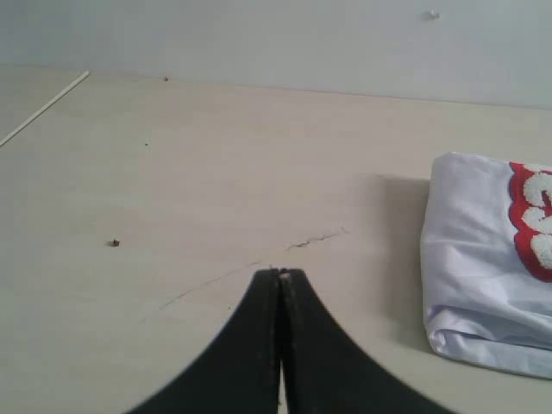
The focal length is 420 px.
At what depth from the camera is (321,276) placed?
1.148 ft

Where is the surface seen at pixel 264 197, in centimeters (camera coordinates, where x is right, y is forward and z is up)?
(-1.0, 43.4, -0.9)

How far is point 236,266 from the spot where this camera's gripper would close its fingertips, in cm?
24.1

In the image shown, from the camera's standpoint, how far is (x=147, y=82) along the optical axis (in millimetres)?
655

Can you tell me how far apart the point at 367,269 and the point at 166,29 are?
45.4cm

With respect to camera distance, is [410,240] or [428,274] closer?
[428,274]

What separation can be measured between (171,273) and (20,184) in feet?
0.68

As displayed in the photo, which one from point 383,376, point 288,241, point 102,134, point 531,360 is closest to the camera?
point 383,376

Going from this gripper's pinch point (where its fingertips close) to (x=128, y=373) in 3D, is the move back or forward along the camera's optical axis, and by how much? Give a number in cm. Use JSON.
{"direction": "forward", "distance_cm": 15.8}

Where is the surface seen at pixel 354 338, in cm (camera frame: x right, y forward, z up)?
(5.7, 30.5, -10.8)

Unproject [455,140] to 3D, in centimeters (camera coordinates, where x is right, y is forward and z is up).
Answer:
(23.1, 54.4, 6.1)

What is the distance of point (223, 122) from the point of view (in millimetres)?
562

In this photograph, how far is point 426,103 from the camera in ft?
2.08

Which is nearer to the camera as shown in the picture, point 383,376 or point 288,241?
point 383,376

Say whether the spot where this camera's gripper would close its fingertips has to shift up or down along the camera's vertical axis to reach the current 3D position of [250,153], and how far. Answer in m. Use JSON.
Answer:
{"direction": "up", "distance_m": 0.073}

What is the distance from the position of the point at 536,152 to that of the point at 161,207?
1.471ft

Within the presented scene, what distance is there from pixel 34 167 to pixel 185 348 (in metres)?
0.29

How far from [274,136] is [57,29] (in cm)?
37.3

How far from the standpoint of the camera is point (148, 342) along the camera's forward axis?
0.972 feet

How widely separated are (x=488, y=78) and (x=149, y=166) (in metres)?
0.48

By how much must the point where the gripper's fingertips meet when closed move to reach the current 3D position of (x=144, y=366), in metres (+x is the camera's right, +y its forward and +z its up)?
(-0.087, 0.163, -0.086)

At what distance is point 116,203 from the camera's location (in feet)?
1.36

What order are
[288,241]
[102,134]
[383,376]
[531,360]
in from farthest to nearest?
[102,134]
[288,241]
[531,360]
[383,376]

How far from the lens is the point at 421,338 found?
306 millimetres

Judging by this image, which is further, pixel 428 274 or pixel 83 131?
pixel 83 131

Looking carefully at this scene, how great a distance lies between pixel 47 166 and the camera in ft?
1.52

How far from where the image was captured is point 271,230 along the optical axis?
0.39 meters
